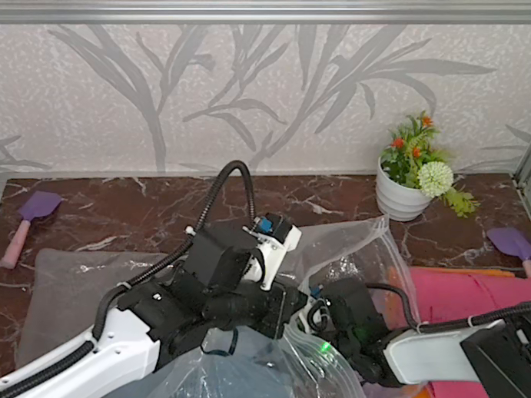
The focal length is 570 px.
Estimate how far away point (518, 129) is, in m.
1.189
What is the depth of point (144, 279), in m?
0.635
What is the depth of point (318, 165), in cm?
126.0
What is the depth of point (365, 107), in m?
1.153
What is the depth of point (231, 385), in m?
0.793
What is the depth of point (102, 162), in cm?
124.8
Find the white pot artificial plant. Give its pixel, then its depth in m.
(413, 168), 1.030 m
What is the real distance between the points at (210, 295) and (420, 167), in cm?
60.1
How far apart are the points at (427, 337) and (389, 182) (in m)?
0.470
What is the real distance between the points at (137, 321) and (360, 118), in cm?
77.7
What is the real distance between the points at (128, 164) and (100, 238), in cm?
20.6
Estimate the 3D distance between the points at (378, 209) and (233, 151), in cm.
33.1
